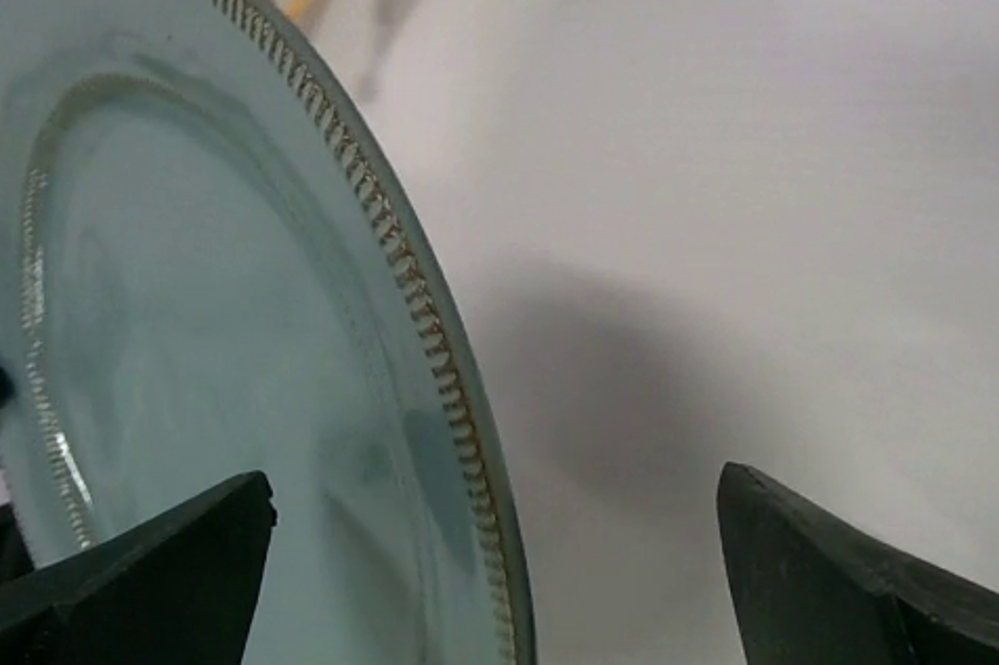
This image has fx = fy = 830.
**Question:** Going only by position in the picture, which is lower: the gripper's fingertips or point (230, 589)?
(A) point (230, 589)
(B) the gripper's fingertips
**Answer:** A

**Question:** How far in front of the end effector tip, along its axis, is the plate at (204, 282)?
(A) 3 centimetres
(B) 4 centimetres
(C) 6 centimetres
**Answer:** B

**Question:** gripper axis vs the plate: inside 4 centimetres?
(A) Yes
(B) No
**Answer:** B

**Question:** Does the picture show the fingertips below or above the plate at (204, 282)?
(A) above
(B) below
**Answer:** B

